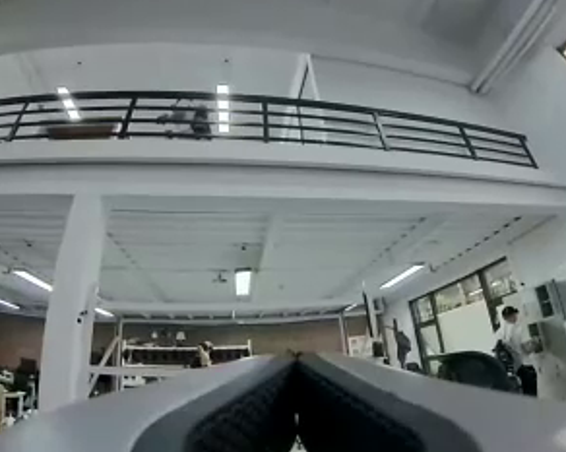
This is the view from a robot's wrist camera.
Is the spot at pixel (229, 198) further back in the scene than the spot at pixel (142, 264)?
=> No.
How far does the camera sit from the railed balcony @ (249, 123)? Measure in centimeters. Roughly is fine. Say it as you would aloud.
=> Two hundred eighty-eight centimetres.
Does this frame include the white column?
=> Yes.
Tell me how far it is between the spot at pixel (377, 249) and the spot at pixel (553, 381). Measure in centimeters. Roughly is fine. Say it as you would aloud.
=> Three hundred seventeen centimetres.
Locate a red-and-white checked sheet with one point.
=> Red-and-white checked sheet not found.
